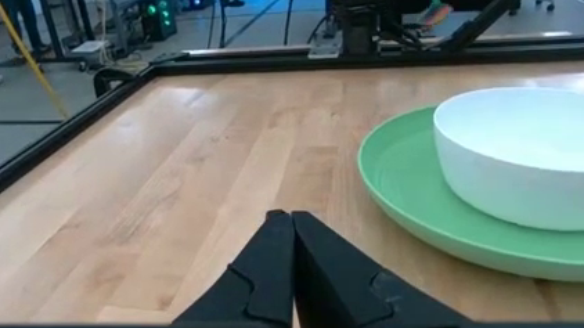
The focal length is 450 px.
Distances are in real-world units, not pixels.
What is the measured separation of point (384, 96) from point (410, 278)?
0.362 m

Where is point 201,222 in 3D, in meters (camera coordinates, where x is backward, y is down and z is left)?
(-0.389, 0.051, 0.080)

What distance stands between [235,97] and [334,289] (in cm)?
62.1

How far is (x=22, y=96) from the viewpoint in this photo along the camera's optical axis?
358.2cm

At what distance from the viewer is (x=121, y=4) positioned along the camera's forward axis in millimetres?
4162

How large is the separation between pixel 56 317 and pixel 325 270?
29.2 cm

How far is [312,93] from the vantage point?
66.4cm

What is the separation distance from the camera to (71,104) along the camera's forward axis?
3.208m

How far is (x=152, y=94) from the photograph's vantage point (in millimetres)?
721

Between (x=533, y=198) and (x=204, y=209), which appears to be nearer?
(x=533, y=198)

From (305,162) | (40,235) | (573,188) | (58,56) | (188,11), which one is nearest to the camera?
(573,188)

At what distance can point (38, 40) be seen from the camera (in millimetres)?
4162

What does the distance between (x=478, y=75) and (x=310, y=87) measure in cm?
24.3

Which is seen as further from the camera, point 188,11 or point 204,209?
point 188,11

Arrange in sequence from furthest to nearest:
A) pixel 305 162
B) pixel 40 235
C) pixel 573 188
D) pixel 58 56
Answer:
pixel 58 56
pixel 305 162
pixel 40 235
pixel 573 188

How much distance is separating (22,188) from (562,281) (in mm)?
497

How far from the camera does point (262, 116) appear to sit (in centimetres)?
59.5

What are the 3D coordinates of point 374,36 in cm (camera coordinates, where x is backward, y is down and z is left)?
(-73.4, -20.6, -13.1)

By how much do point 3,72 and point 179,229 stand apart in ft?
16.527

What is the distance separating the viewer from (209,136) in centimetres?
55.2

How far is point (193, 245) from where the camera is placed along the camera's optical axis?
1.179 ft

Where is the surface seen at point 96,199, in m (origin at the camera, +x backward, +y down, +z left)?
(-0.433, 0.036, 0.196)

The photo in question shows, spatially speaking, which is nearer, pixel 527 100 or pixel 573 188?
pixel 573 188
